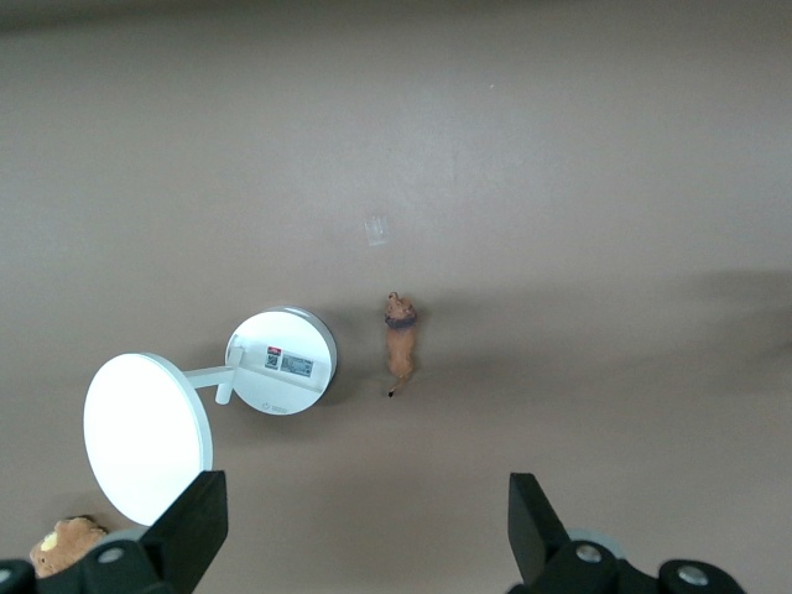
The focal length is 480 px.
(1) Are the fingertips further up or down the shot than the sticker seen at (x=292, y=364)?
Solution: Down
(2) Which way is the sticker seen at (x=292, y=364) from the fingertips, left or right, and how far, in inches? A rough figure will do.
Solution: Left by 4 in
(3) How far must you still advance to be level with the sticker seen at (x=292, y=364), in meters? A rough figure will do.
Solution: About 0.36 m
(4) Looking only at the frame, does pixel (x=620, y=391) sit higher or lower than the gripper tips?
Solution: Higher
